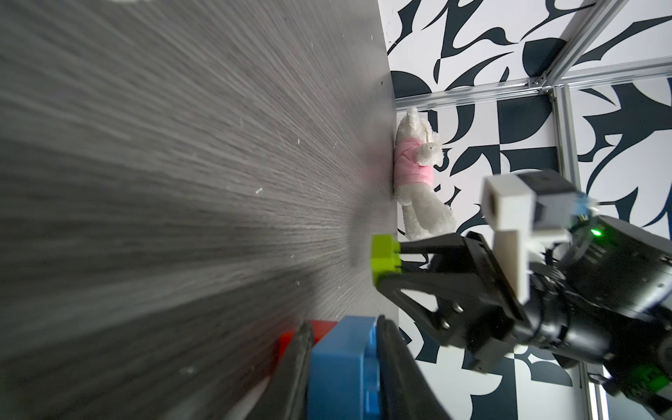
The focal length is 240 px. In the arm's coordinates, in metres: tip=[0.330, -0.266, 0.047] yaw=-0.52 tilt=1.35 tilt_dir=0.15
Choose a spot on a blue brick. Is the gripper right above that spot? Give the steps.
Blue brick: pixel (342, 368)
Where the gripper would land: (275, 329)
Offset right in the image ≈ -0.017 m (measured in the arm's xy plane; from this camera angle, the point appears right of the landing spot)
Offset up in the image ≈ -0.004 m
Image right, in the arm's axes = (cos(yaw), sin(yaw)) = (cos(-0.52), sin(-0.52)) = (0.868, -0.497)
Image up, in the arm's axes = (-sin(yaw), cos(yaw)) = (0.497, 0.868)
Move = offset right × image right + offset up × image up = -0.017 × (0.868, -0.497) + (-0.004) × (0.497, 0.868) = (-0.017, 0.005) m
Goal = tip + move = (0.330, -0.266) + (-0.017, 0.005) = (0.313, -0.261) m
Length of the move = √((-0.017)² + 0.005²) = 0.018 m
Lined up (within 0.02 m)? 0.018 < 0.02, so yes
